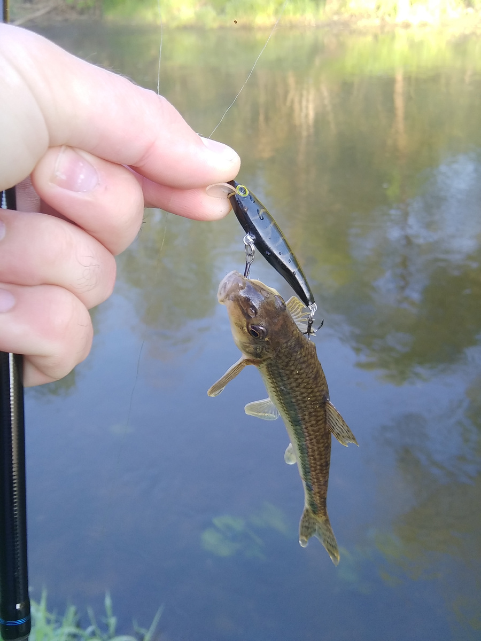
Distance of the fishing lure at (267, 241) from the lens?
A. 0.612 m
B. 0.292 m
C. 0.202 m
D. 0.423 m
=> C
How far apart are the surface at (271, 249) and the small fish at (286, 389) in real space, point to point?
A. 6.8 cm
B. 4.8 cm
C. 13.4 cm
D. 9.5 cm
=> B
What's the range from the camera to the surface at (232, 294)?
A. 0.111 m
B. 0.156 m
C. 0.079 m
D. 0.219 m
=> D
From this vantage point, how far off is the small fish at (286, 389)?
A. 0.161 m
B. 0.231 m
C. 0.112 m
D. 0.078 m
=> B
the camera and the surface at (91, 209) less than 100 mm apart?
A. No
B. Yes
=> A
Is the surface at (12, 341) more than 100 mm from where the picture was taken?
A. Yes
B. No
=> A
